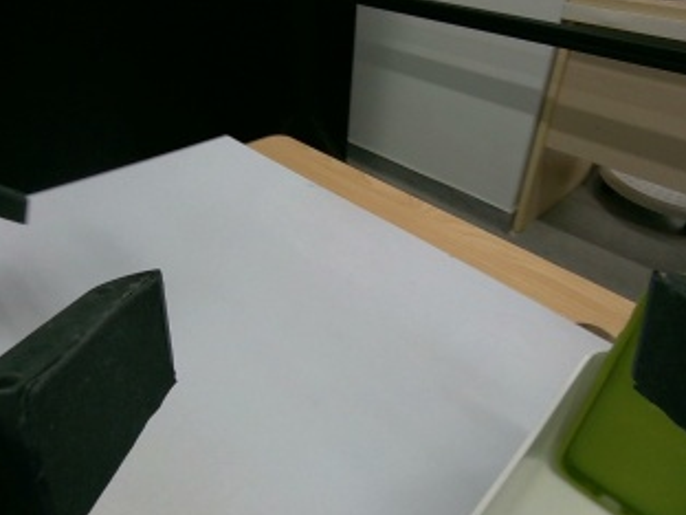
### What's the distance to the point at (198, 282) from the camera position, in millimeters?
444 mm

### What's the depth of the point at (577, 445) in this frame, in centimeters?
28 cm

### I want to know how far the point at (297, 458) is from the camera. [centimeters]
31 cm

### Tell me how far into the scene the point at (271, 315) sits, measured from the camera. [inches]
16 in

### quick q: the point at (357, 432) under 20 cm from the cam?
no

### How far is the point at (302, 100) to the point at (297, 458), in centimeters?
126 cm

